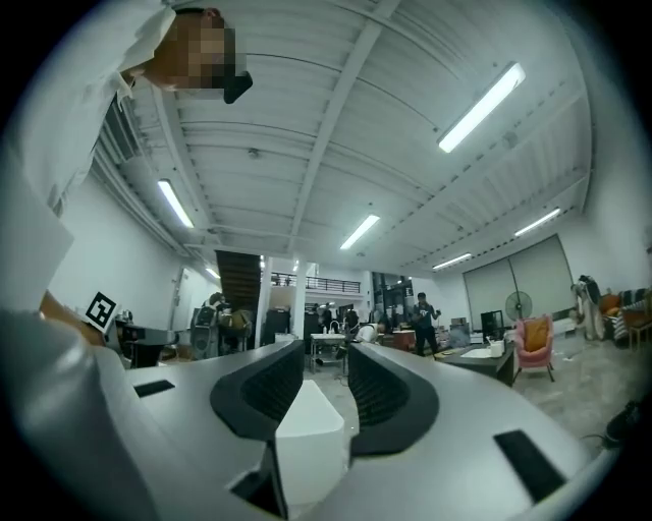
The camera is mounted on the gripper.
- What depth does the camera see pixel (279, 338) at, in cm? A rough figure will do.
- 274 cm
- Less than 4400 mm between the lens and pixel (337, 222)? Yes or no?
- yes
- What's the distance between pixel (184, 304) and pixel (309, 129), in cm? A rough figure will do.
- 590 cm
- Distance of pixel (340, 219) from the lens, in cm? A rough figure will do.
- 283 cm
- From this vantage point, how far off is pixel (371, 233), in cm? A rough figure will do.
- 324 cm
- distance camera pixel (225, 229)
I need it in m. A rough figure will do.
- 3.12 m
